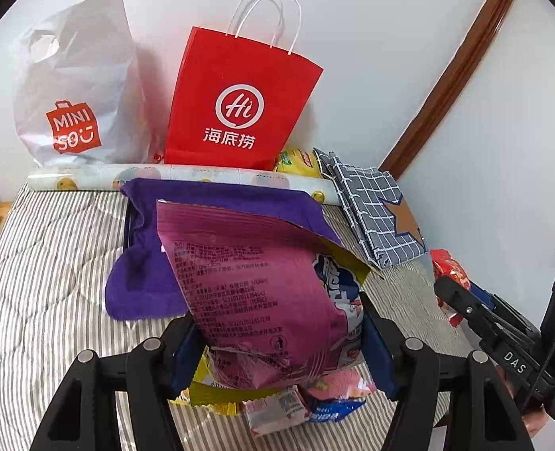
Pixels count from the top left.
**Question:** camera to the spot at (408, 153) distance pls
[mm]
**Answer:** The photo places the spot at (408, 153) at a depth of 695 millimetres.

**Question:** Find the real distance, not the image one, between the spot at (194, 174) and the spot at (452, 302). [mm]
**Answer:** The direct distance between the spot at (194, 174) and the spot at (452, 302) works out to 391 millimetres.

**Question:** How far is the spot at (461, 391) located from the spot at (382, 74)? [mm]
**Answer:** The spot at (461, 391) and the spot at (382, 74) are 666 millimetres apart.

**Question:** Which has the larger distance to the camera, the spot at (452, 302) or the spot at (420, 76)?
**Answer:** Of the spot at (452, 302) and the spot at (420, 76), the one sitting further away is the spot at (420, 76).

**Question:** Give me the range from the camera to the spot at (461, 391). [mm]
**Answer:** Seen from the camera, the spot at (461, 391) lies at a depth of 49 millimetres.

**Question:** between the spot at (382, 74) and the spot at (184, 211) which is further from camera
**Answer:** Of the spot at (382, 74) and the spot at (184, 211), the camera is farther from the spot at (382, 74).

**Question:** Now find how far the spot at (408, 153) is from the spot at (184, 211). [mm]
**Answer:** The distance of the spot at (184, 211) from the spot at (408, 153) is about 798 millimetres.

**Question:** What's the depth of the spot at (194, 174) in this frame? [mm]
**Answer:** From where the picture was taken, the spot at (194, 174) is about 387 millimetres away.

